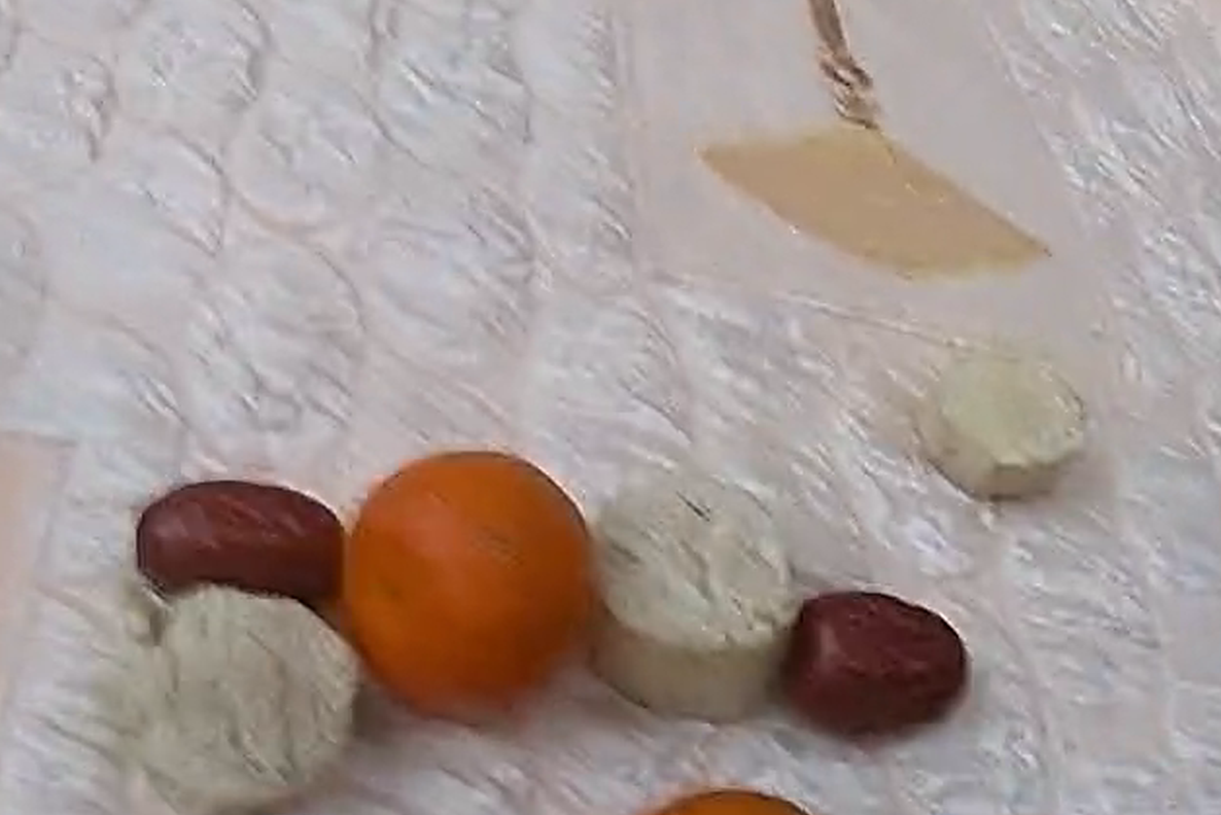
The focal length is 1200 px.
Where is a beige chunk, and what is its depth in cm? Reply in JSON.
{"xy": [697, 596], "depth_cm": 16.0}
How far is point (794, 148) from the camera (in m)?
0.237
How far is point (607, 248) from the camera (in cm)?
21.0
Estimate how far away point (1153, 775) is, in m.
0.186
